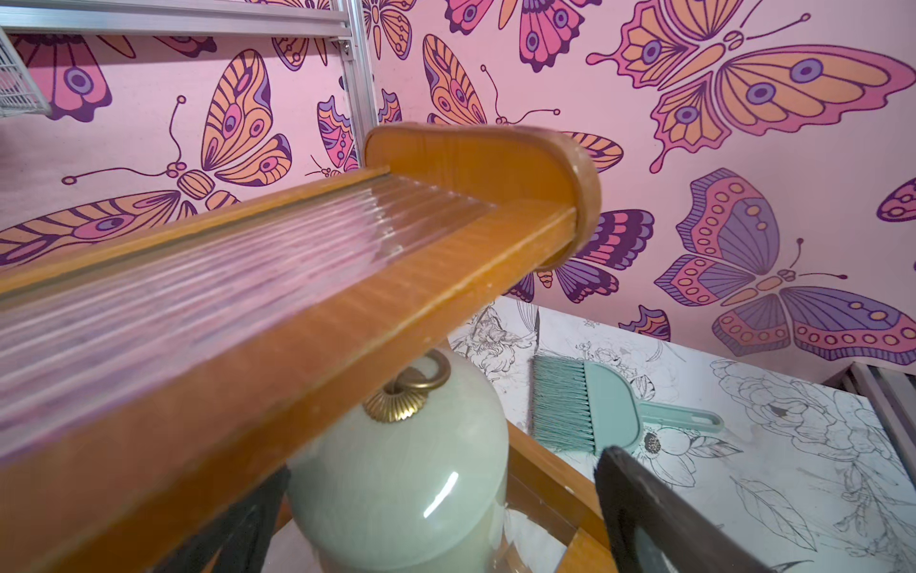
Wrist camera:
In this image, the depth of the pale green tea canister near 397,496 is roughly 3.5 in.
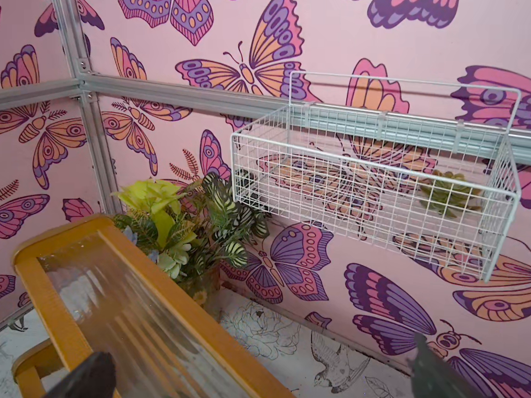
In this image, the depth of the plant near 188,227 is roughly 20.2 in.
